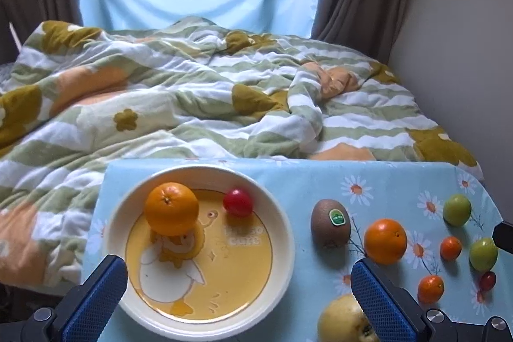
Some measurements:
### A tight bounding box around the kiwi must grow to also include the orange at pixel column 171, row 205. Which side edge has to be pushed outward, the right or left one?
Left

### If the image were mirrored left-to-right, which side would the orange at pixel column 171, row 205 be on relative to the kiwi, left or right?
Right

